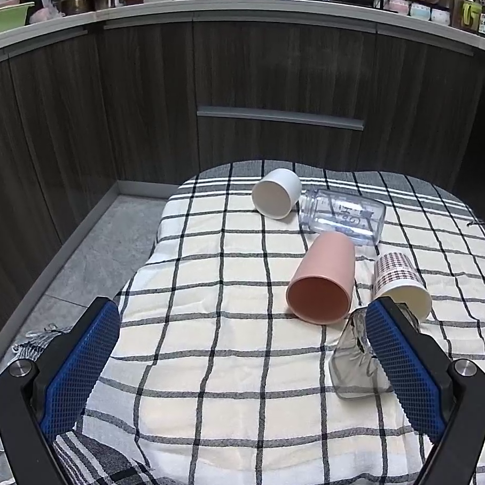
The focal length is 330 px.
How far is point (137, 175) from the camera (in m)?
1.331
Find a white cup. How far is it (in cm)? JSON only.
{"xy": [276, 193], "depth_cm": 49.4}
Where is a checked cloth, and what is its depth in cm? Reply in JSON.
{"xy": [225, 361], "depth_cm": 31.6}
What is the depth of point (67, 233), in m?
1.038
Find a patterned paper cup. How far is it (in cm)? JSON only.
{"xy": [401, 283], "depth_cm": 31.6}
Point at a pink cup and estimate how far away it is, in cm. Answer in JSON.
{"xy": [321, 278], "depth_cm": 34.9}
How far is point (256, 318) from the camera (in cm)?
36.3
